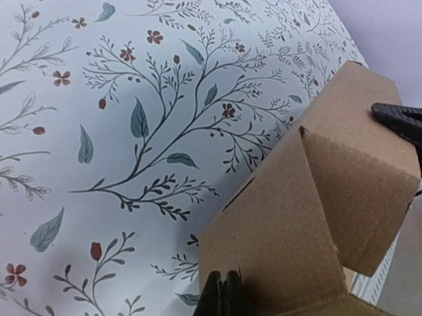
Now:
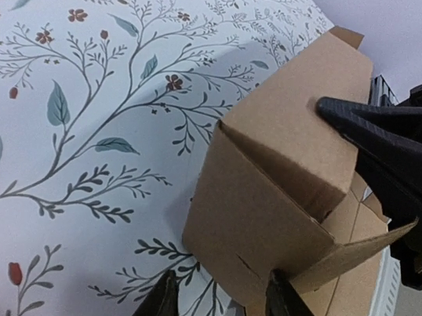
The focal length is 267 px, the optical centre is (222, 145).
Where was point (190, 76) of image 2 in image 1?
[241, 106]
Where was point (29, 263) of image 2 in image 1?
[108, 243]
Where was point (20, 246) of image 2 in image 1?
[103, 230]
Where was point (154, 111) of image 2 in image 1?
[211, 134]
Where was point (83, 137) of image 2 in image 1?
[158, 150]
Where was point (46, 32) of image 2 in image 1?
[129, 50]
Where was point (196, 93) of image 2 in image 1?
[244, 122]
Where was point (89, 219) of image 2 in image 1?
[157, 215]
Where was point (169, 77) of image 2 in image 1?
[225, 105]
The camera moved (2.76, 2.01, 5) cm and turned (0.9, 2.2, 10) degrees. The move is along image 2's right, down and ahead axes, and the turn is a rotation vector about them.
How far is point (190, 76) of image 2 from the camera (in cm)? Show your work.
Match in image 1: (241, 106)
Lens distortion: small
Corrected for the turn = (241, 106) rotated by (-0.9, -2.2, -10) degrees = (224, 109)
Shift in x = 224 − 190 = 34 px
Pixels from centre = 224 − 222 = 2 px
Depth = (focal length × move right − pixels from centre × move ahead) / shift = (267 × 2.76 − 2 × 5) / 34 = (736.92 − 10) / 34 = 726.92 / 34 = 21.4 cm
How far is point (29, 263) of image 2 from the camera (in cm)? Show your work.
Match in image 1: (108, 243)
Lens distortion: too large to triangulate
Estimated depth ≈ 9.7 cm
